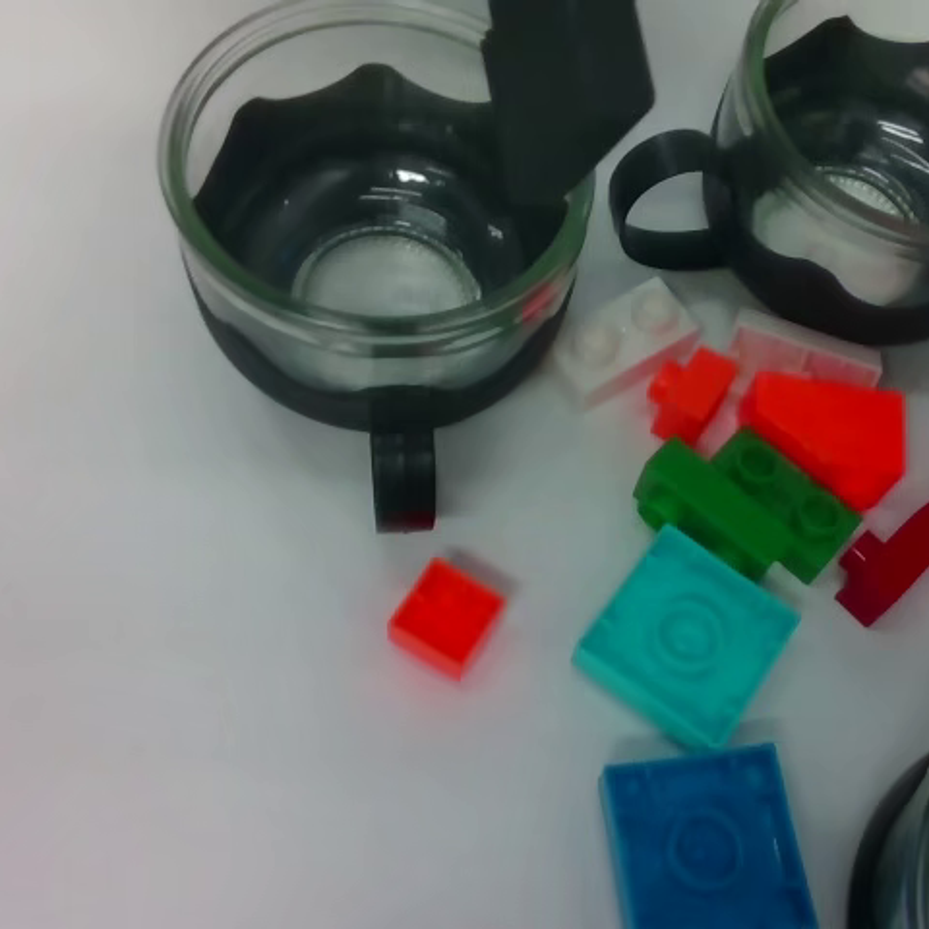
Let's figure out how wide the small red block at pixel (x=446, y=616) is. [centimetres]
1.6 centimetres.
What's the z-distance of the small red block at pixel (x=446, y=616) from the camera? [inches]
8.3 inches.
